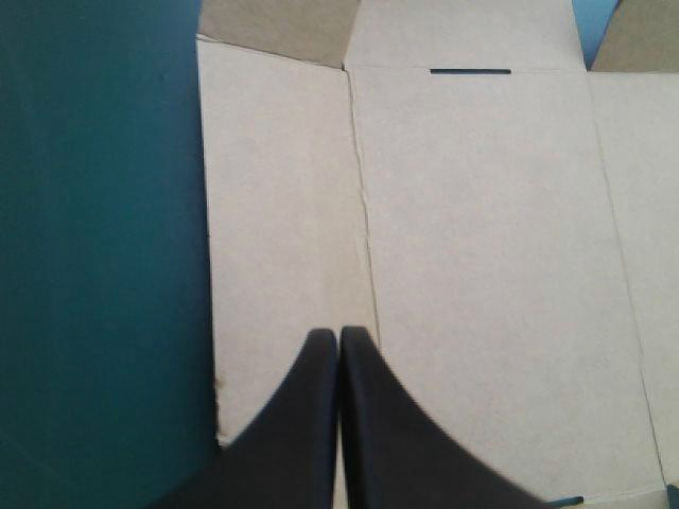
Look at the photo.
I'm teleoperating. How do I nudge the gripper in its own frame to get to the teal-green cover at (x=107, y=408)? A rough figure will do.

The arm brings its fingertips to the teal-green cover by translating the gripper 5 inches left, 4 inches down and 5 inches forward.

